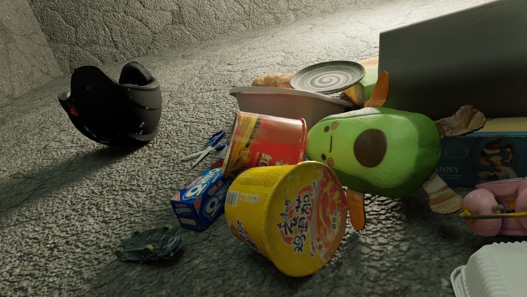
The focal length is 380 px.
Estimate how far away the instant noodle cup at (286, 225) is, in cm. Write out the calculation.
Edge pixels: (225, 218), (346, 218)
Actual span ~ 15.8 cm
Span in pixels = 346 - 225 = 121 px
Distance = focal length * actual span / span in pixels = 380 * 15.8 / 121 = 49.6 cm
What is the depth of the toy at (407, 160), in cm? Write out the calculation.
Edge pixels: (312, 127), (482, 127)
Actual span ~ 23.6 cm
Span in pixels = 482 - 312 = 170 px
Distance = focal length * actual span / span in pixels = 380 * 23.6 / 170 = 52.8 cm
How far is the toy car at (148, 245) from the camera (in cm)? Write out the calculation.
Edge pixels: (114, 251), (181, 239)
Actual span ~ 10.5 cm
Span in pixels = sqrt((181 - 114)**2 + (251 - 239)**2) = 68 px
Distance = focal length * actual span / span in pixels = 380 * 10.5 / 68 = 58.7 cm
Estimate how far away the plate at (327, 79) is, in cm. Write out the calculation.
Edge pixels: (289, 85), (365, 69)
Actual span ~ 18.0 cm
Span in pixels = sqrt((365 - 289)**2 + (85 - 69)**2) = 78 px
Distance = focal length * actual span / span in pixels = 380 * 18.0 / 78 = 87.7 cm
